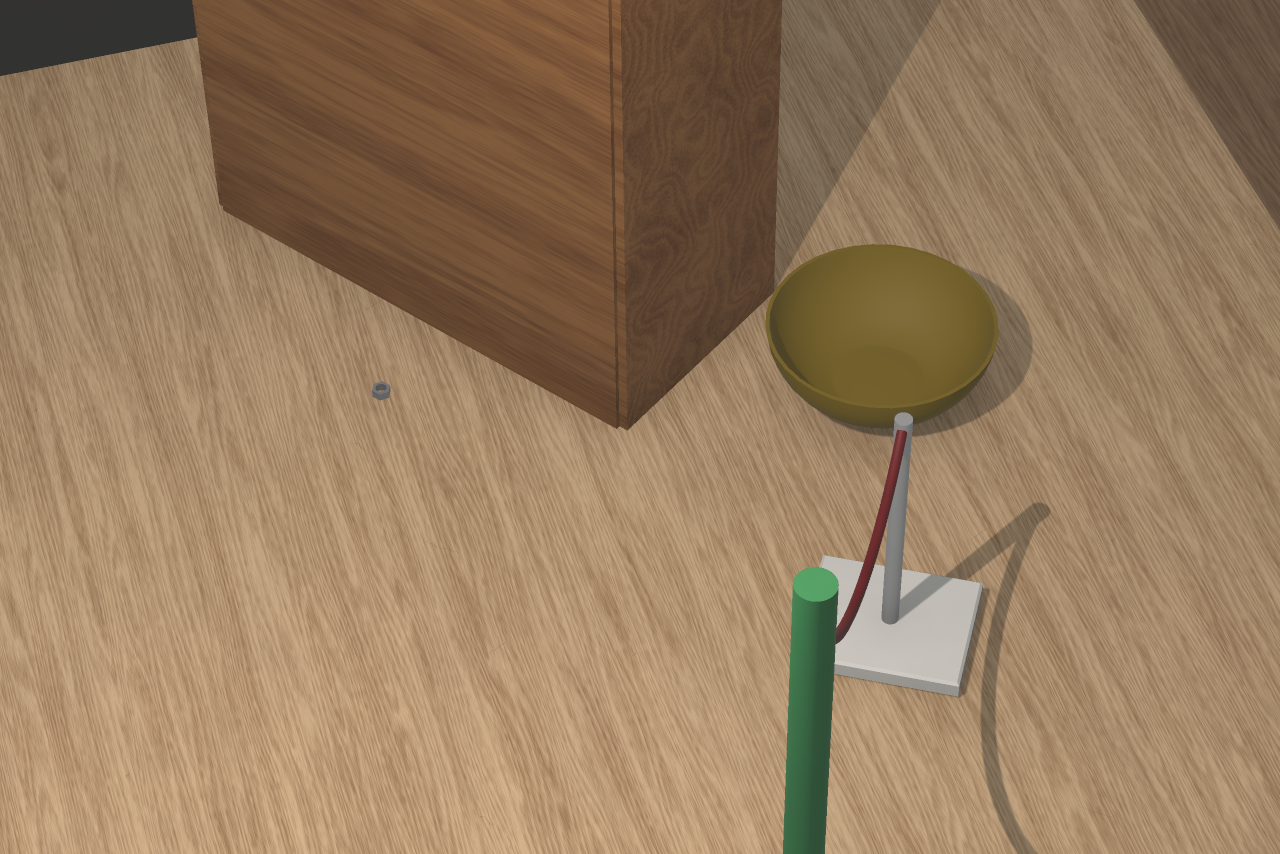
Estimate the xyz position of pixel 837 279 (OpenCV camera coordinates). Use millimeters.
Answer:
(154, -115, 2647)

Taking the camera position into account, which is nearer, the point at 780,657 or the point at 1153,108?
the point at 780,657

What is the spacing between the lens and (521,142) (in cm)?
244.9

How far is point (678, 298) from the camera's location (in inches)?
100.85

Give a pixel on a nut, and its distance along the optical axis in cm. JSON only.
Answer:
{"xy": [381, 387], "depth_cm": 262.2}

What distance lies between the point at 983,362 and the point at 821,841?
58.1cm

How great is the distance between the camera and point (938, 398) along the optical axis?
2.525 meters

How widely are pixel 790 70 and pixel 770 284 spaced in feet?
0.902

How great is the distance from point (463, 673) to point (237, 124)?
0.518 m

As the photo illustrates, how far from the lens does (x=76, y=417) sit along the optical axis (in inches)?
102.62

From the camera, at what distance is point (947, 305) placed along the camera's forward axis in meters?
2.637

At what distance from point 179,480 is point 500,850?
1.403 ft

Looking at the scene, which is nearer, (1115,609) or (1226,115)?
(1115,609)

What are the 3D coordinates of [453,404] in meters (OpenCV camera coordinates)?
(-0.143, -0.017, 2.613)

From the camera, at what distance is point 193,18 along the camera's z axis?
2967mm

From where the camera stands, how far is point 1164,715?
239.7cm

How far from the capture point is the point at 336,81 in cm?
255.2

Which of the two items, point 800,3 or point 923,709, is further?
point 800,3
